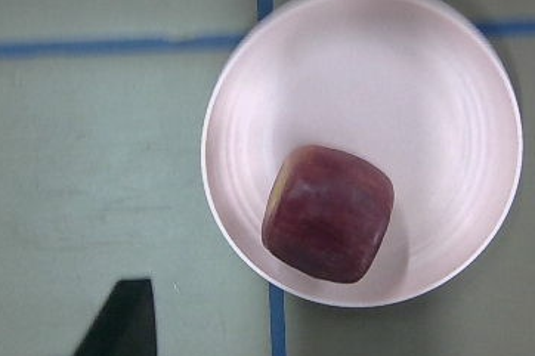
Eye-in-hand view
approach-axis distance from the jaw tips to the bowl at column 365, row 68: 287 millimetres
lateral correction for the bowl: 17 millimetres right
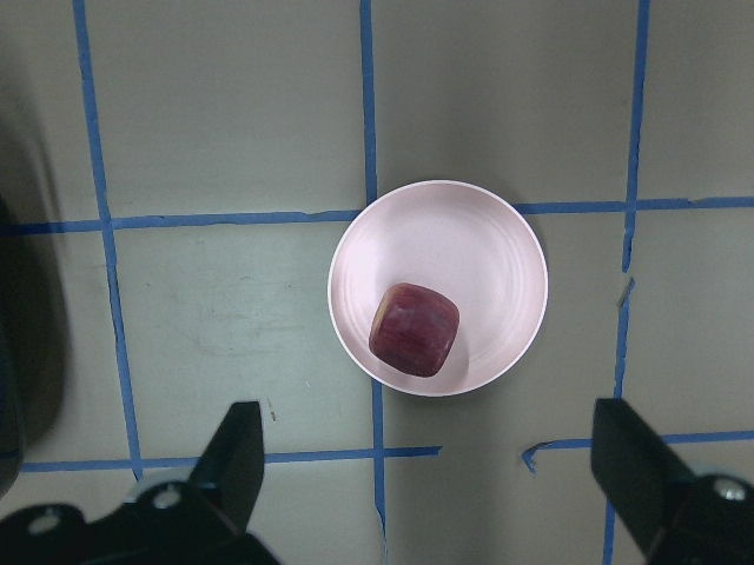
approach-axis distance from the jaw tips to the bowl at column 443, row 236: 356 millimetres
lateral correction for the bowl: 32 millimetres right
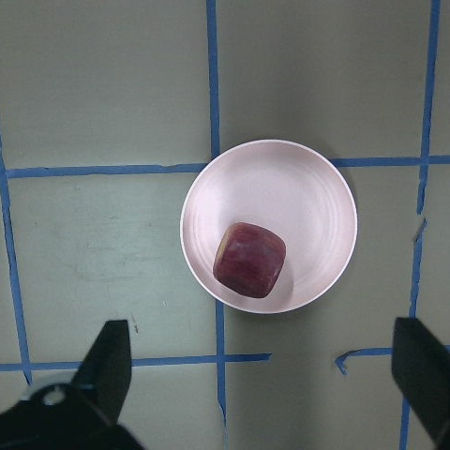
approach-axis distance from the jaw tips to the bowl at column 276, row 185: 351 millimetres
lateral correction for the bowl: 34 millimetres right
